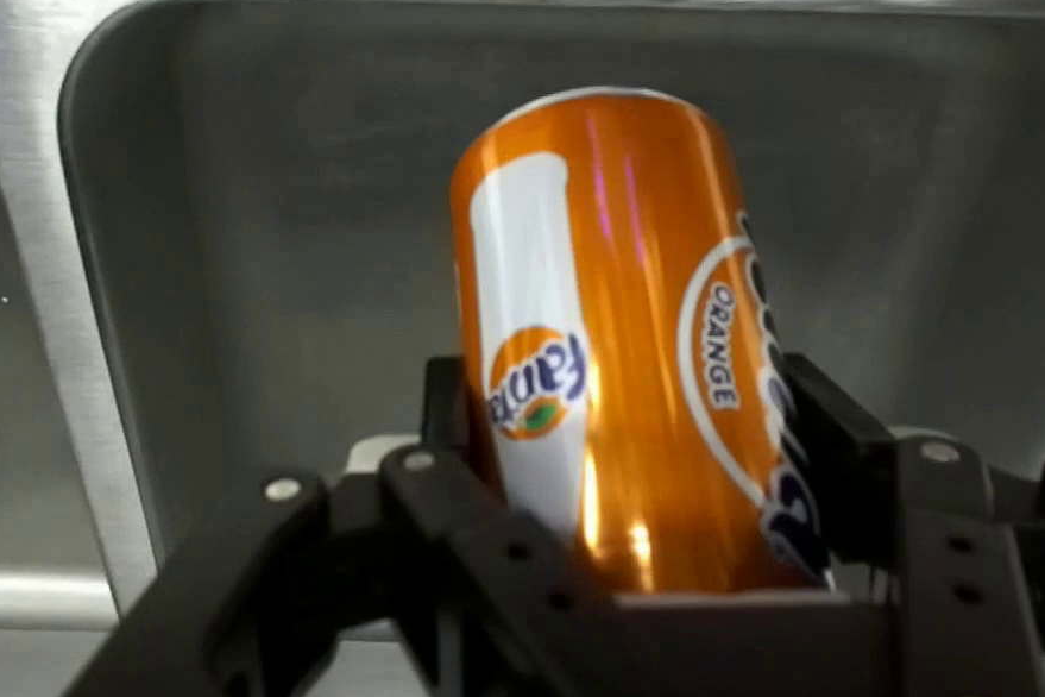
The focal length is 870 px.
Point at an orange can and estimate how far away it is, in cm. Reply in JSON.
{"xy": [627, 385], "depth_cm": 13.3}
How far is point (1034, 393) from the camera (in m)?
0.337
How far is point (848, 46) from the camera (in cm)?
36.5
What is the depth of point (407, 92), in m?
0.384
